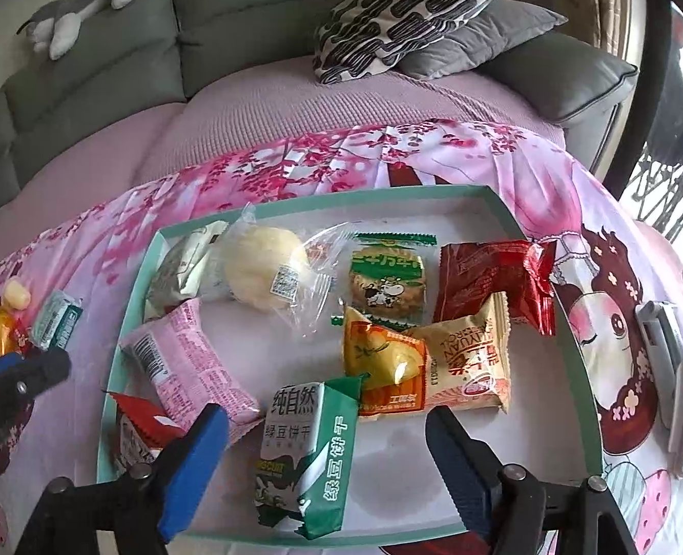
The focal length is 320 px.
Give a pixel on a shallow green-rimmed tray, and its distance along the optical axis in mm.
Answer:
[398,468], 143 mm

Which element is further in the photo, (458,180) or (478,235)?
(458,180)

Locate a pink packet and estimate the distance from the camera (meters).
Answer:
(188, 365), 0.153 meters

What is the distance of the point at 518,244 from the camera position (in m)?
0.165

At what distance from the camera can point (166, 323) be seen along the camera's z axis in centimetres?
17.1

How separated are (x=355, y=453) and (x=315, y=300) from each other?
0.091 meters

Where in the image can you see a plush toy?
[78, 7]

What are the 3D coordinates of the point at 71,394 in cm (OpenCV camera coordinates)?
(-23.2, 9.0, 18.2)

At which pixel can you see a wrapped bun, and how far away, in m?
(263, 265), 0.190 m

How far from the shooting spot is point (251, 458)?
152mm

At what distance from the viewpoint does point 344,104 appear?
1.399 ft

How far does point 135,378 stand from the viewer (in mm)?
182

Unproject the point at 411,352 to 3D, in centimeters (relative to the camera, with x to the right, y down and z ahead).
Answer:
(3.4, 3.6, 14.6)

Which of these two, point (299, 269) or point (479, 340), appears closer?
point (479, 340)

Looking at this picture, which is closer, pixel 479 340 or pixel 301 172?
pixel 479 340

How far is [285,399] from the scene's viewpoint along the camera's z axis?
14.5 centimetres

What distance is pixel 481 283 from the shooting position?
0.170 metres

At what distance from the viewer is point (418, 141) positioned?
0.348m

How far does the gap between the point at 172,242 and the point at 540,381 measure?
12.08 inches

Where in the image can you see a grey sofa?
[236,17]

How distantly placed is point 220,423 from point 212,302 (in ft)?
0.472

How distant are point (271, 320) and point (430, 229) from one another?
0.143 m

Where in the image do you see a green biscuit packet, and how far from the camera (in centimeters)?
(306,465), 11.5 centimeters
